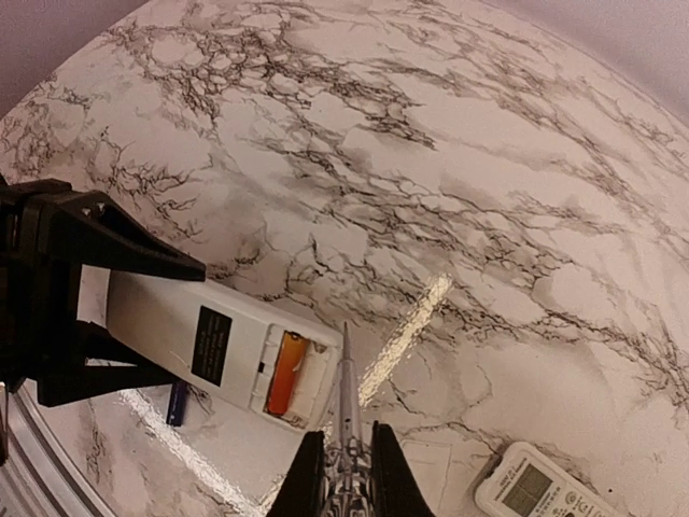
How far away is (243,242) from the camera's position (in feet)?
0.887

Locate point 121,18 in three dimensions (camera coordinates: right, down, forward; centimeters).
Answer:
(-37.0, -40.7, 47.4)

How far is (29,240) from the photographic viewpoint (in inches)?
4.56

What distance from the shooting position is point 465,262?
259 mm

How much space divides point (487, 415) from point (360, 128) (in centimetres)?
25.1

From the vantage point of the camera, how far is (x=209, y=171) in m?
0.300

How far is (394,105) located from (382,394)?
0.254 metres

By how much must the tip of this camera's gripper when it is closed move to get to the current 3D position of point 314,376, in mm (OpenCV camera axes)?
(-12, 2, 64)

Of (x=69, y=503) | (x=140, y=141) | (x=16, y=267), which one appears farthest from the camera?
(x=140, y=141)

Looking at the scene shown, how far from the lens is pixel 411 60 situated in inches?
14.11

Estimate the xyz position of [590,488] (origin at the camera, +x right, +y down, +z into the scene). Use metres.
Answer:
(0.180, 0.165, 0.184)

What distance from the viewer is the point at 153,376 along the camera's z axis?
6.78 inches

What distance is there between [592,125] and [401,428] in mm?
362

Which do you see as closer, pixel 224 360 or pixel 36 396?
pixel 224 360

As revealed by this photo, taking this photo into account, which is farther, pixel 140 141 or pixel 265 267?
pixel 140 141

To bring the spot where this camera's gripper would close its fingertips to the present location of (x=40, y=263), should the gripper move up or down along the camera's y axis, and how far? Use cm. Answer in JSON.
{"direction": "up", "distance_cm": 4.8}

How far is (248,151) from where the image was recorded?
0.308 metres

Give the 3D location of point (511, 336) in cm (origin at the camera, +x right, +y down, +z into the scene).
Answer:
(12.2, 5.6, 23.5)

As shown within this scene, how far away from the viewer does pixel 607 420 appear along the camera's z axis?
8.02 inches

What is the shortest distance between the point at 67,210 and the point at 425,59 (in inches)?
14.57

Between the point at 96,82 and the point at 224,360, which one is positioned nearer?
the point at 224,360

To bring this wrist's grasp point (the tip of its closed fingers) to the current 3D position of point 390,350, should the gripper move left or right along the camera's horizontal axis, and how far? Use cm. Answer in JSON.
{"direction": "right", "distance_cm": 3.3}

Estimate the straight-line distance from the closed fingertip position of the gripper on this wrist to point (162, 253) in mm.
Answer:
127

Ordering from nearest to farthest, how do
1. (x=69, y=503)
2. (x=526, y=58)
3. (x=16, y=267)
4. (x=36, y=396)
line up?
(x=16, y=267), (x=69, y=503), (x=36, y=396), (x=526, y=58)

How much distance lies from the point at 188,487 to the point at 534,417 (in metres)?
0.234

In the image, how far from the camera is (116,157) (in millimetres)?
314

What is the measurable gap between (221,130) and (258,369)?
0.242 meters
